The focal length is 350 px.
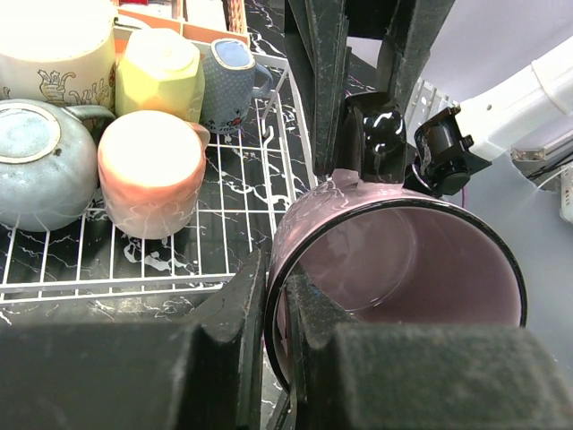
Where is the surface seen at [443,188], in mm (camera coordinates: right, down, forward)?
(205, -36, 438)

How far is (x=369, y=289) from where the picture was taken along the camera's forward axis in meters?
0.169

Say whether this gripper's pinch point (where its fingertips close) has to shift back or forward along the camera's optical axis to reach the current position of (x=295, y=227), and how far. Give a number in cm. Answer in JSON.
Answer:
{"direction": "back", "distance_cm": 2.4}

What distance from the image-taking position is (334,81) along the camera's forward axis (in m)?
0.123

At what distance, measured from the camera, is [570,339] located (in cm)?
53.9

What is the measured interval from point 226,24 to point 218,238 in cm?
34.7

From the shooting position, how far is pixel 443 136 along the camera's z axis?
16.32 inches

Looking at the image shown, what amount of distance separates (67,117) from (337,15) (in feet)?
0.792

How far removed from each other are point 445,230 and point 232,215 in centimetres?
31.5

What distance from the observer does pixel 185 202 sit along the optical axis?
293mm

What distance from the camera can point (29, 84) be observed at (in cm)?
26.8

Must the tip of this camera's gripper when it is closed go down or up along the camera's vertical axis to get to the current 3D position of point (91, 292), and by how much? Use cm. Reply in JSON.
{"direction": "down", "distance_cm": 5.4}

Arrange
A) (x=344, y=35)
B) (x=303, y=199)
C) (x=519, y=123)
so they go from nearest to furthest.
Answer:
1. (x=344, y=35)
2. (x=303, y=199)
3. (x=519, y=123)

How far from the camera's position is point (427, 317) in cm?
15.5

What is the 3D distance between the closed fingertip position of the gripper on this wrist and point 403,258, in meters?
0.061

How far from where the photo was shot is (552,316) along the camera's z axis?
1.798 ft

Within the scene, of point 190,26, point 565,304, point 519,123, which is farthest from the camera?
point 565,304

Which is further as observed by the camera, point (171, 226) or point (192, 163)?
point (171, 226)

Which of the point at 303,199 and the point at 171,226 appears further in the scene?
the point at 171,226

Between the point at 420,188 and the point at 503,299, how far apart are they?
371 millimetres

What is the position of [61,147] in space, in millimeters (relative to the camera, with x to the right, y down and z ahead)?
(-160, -51, 254)

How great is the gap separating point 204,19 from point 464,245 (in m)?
0.505

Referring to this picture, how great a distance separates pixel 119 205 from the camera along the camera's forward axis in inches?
11.11

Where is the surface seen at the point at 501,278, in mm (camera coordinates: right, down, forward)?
(77, 21, 121)

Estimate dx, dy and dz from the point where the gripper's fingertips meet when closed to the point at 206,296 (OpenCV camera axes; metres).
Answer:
(-0.077, 0.066, 0.224)

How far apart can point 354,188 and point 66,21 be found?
28.1cm

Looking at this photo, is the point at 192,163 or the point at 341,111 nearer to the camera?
the point at 341,111
